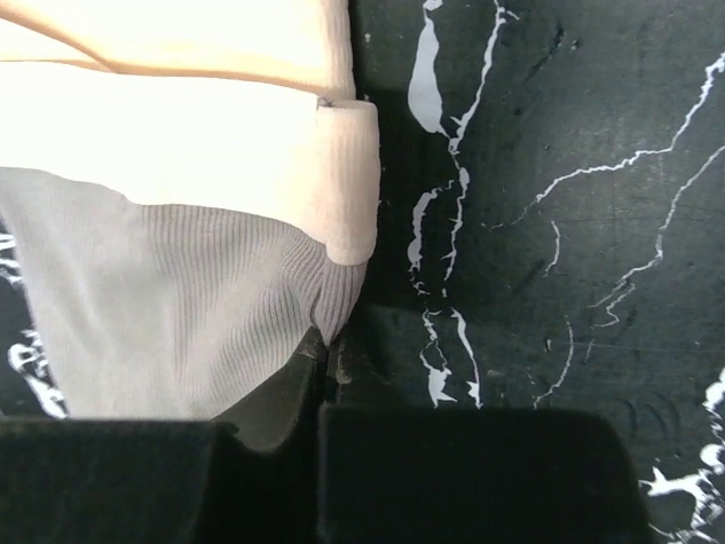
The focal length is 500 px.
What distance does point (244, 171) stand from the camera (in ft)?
0.478

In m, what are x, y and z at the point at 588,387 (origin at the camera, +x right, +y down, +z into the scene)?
(0.073, 0.038, 0.161)

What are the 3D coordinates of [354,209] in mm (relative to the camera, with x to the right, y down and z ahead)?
(-2, -16, 130)

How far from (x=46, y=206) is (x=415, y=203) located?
12.9 centimetres

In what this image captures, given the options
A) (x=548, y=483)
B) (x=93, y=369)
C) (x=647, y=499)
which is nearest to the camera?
(x=548, y=483)

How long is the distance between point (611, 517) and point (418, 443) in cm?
1.2

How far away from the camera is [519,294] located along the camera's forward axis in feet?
0.491

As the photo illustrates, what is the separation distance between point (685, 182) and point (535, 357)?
2.62 inches

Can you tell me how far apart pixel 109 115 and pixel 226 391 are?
0.353ft

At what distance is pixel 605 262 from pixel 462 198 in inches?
1.71

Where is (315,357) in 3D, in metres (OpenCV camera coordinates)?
(-0.011, 0.020, 0.113)

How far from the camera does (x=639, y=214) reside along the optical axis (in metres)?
0.129

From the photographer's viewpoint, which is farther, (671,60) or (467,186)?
(467,186)

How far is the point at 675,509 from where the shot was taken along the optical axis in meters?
0.178

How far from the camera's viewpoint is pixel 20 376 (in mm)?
242

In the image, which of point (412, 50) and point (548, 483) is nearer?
point (548, 483)

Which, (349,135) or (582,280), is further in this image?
(582,280)

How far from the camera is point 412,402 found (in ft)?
0.602

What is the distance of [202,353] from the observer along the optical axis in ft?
0.621

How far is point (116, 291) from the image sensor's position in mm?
182

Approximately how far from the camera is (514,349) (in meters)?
0.160

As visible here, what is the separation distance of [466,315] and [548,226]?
3.8cm

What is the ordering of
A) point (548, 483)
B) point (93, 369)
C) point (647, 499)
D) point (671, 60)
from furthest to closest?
point (93, 369)
point (647, 499)
point (671, 60)
point (548, 483)
